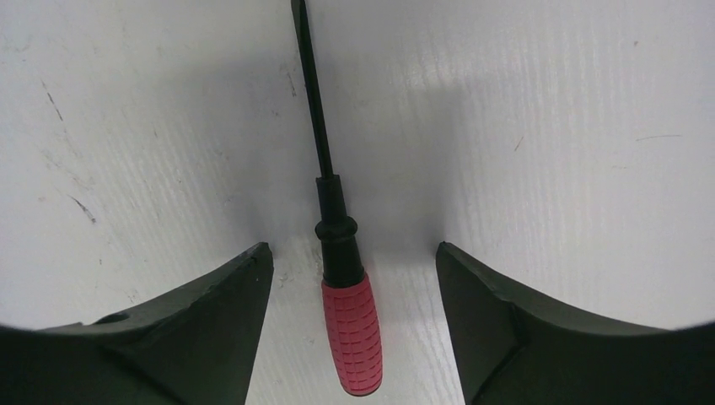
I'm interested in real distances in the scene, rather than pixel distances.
range the spot at pixel <680, 50> to the spot at pixel <14, 213>: 25.9 cm.
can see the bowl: No.
distance camera to the table at <549, 126>: 13.4 cm.
can see the screwdriver: Yes.
